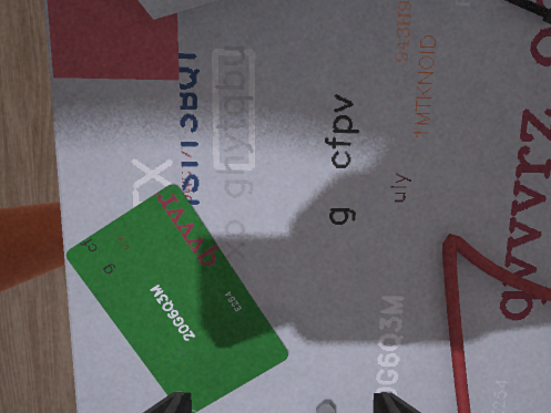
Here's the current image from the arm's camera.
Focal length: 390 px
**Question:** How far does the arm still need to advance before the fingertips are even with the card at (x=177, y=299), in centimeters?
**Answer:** About 3.3 centimeters, forward only.

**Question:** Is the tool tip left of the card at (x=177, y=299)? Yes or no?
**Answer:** No.

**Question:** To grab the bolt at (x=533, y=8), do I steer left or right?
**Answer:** Right.

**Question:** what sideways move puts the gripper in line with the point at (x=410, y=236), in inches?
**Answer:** Roughly 2.0 inches right.

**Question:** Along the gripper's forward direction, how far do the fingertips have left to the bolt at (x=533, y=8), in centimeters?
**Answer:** 3.1 centimeters more.

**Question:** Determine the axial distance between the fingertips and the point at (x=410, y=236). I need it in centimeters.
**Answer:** About 3.5 centimeters along the axis.

